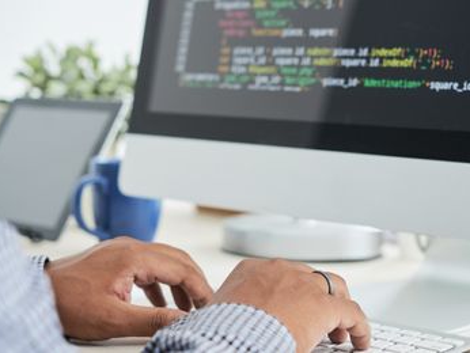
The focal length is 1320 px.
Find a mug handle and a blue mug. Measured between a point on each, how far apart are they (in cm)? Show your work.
Mug handle: at (79, 204), depth: about 170.4 cm
Blue mug: at (114, 205), depth: about 171.0 cm
Difference in the image plane: about 4.5 cm
Depth difference = 171.0 - 170.4 = 0.6 cm
Total distance = sqrt(difference in the image plane^2 + depth difference^2) = sqrt(4.5^2 + 0.6^2) = 4.5 cm
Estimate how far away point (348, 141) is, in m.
1.400
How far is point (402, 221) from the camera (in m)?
1.357
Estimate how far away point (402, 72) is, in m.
1.365
